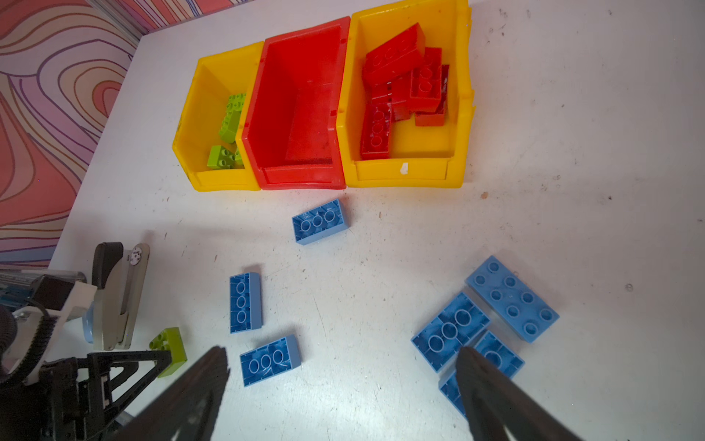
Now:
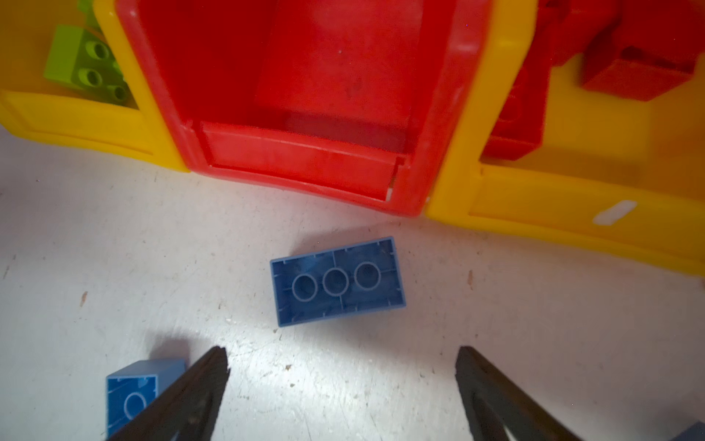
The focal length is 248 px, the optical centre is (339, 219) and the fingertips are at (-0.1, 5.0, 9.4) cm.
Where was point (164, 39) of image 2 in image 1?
[254, 143]
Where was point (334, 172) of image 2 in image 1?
[311, 176]
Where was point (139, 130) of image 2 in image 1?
[243, 176]
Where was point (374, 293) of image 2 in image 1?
[332, 222]
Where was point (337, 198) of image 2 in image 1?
[315, 187]
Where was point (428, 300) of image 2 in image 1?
[362, 228]
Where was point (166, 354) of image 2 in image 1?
[251, 275]
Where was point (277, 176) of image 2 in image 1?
[292, 182]
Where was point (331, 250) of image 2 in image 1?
[314, 209]
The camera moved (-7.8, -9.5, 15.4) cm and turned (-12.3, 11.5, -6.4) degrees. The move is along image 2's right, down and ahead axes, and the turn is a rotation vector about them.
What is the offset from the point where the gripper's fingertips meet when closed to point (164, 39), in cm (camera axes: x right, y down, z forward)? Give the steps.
In image 1: (254, 143)
Lens distortion: small
Corrected for the turn = (254, 143) rotated by (12.3, -11.5, 6.4) degrees = (195, 53)
Shift in x = 195 − 164 = 31 px
Pixels from centre = 195 − 339 = -144 px
Depth = (focal length × move right − pixels from centre × move ahead) ÷ shift = (248 × (-7.8) − (-144) × 15.4) ÷ 31 = (-1934.4 − (-2217.6)) ÷ 31 = 283.2 ÷ 31 = 9.1 cm
Right of the camera ≈ -6.4 cm
Down from the camera ≈ -6.2 cm
Offset = (right, down, depth) − fingertips = (-6.4, -6.2, 9.1) − (-0.1, 5.0, 9.4) = (-6.3, -11.2, -0.3) cm
Between the fingers? no
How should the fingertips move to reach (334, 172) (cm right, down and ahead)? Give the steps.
In image 1: (311, 176)
Lens distortion: small
Corrected for the turn = (311, 176) rotated by (12.3, -11.5, 6.4) degrees = (264, 108)
Shift in x = 264 − 334 = -70 px
Pixels from centre = 264 − 339 = -75 px
Depth = (focal length × move right − pixels from centre × move ahead) ÷ shift = (248 × (-7.8) − (-75) × 15.4) ÷ (-70) = (-1934.4 − (-1155)) ÷ (-70) = -779.4 ÷ (-70) = 11.1 cm
Right of the camera ≈ -0.2 cm
Down from the camera ≈ -1.9 cm
Offset = (right, down, depth) − fingertips = (-0.2, -1.9, 11.1) − (-0.1, 5.0, 9.4) = (-0.1, -6.9, 1.7) cm
Between the fingers? no
